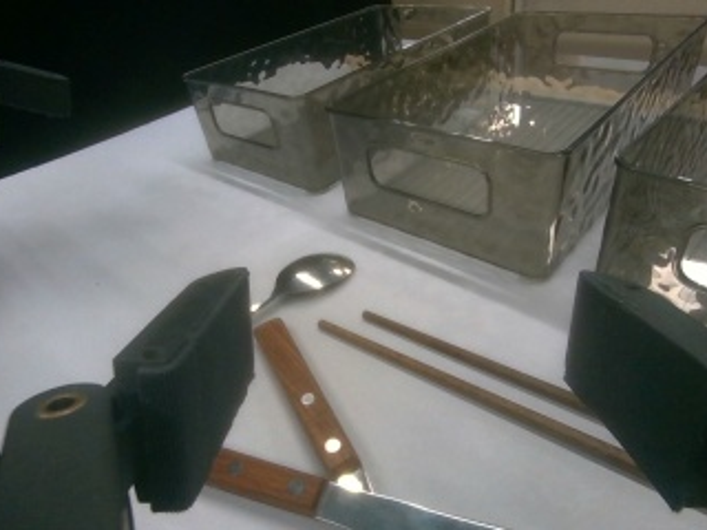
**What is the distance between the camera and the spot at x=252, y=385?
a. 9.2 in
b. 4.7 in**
a.

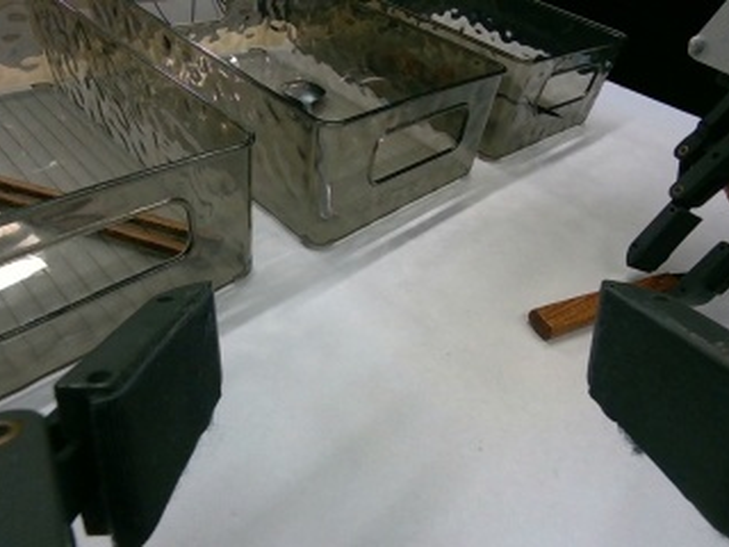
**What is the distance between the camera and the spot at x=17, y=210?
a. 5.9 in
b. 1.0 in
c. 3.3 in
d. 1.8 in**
a.

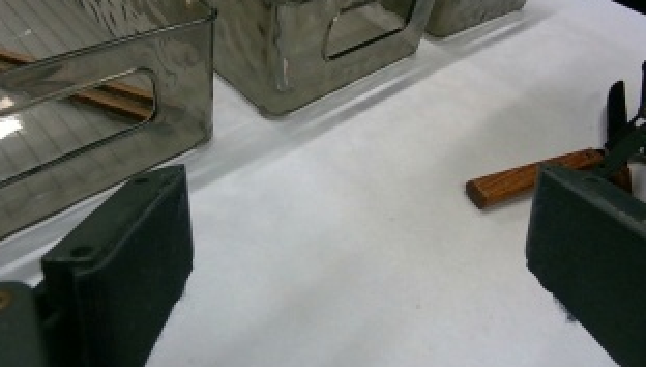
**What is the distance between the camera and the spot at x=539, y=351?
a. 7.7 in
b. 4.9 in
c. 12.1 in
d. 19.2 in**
a.

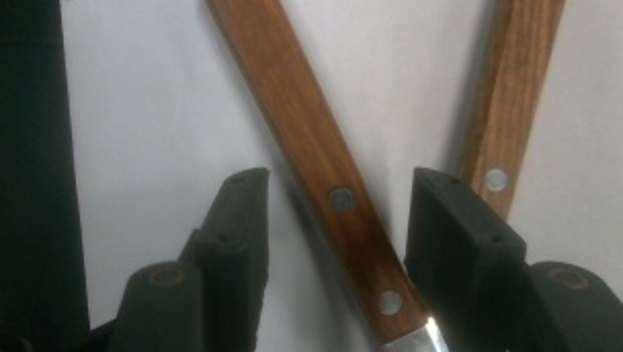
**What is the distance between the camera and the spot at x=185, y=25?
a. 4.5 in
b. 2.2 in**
a.

